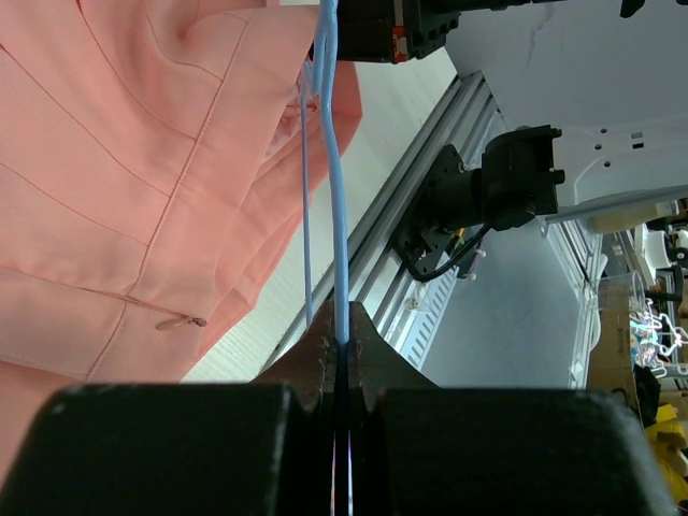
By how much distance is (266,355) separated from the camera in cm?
32.8

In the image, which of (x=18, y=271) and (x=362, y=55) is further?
(x=362, y=55)

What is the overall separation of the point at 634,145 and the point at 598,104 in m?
0.368

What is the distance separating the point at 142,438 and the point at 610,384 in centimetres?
123.6

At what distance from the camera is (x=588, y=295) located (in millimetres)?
932

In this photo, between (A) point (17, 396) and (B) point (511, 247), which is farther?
(B) point (511, 247)

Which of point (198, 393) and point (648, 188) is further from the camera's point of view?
point (648, 188)

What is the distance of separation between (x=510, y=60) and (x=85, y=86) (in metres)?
0.626

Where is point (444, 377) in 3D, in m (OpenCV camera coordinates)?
(0.109, 0.140, 0.482)

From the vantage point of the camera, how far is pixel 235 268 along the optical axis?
29.8cm

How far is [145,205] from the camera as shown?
23.8cm

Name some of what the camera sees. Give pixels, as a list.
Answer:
- pale blue hanger (340, 204)

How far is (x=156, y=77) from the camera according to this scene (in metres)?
0.245

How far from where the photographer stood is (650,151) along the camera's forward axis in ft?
1.153

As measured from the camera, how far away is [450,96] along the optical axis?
62.5cm

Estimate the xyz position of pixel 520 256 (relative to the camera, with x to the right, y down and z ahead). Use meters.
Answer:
(0.280, 0.002, 0.690)

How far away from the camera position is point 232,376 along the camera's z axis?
11.96 inches

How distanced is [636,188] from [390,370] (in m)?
0.387
